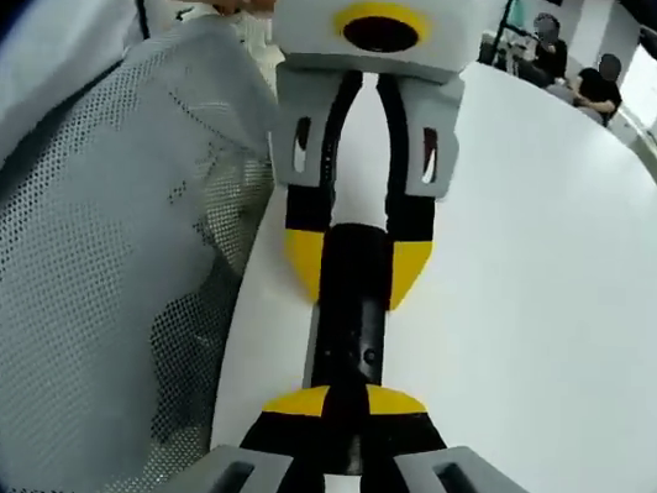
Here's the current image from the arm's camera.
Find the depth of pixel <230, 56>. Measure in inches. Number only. 7.0
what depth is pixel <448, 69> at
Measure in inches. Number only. 3.2
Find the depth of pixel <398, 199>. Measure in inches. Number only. 4.9
